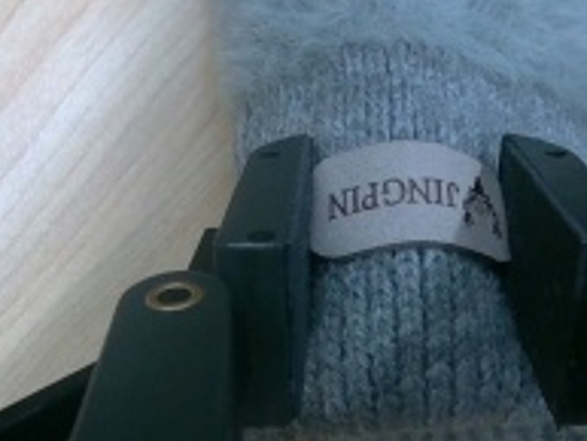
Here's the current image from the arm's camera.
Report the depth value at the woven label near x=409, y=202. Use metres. 0.109
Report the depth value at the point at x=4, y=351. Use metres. 0.153
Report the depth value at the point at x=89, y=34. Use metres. 0.182
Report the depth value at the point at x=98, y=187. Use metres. 0.168
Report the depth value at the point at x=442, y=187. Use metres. 0.112
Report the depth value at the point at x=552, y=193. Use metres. 0.089
